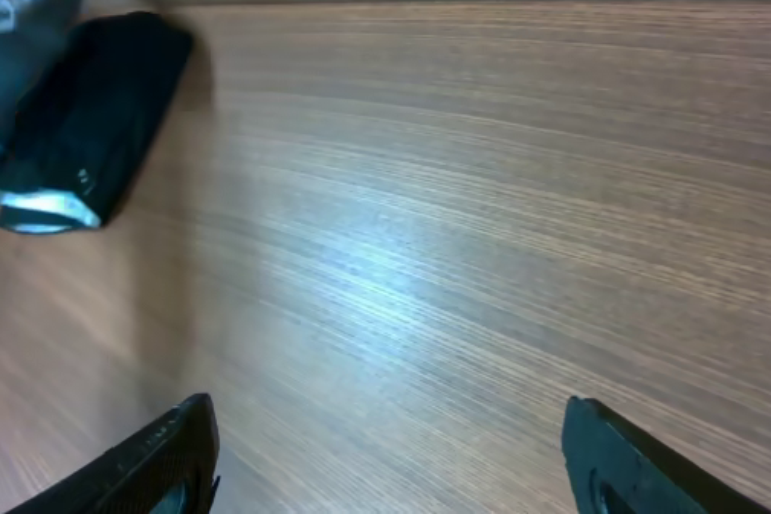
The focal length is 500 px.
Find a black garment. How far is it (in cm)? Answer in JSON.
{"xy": [92, 110], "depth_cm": 53.7}
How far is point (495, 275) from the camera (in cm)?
30.3
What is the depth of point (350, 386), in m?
0.33
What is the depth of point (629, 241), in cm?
27.2
